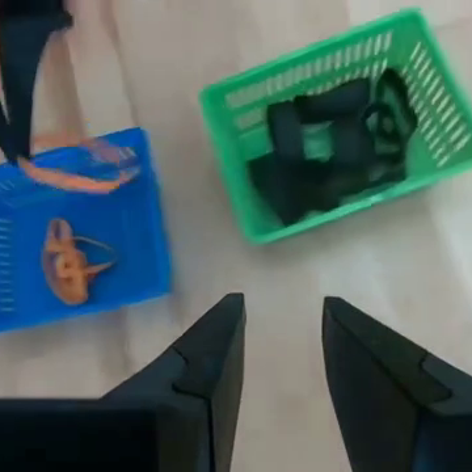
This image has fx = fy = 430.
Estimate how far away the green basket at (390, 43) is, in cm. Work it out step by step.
Real span ~ 15.1 cm
Opposite edges: (221, 173), (455, 82)
Span in pixels = sqrt((455 - 221)**2 + (173 - 82)**2) = 251 px
Depth = focal length * real span / span in pixels = 430 * 15.1 / 251 = 25.9 cm
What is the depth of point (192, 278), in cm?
31.2
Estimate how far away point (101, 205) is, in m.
0.333
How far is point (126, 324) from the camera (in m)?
0.313
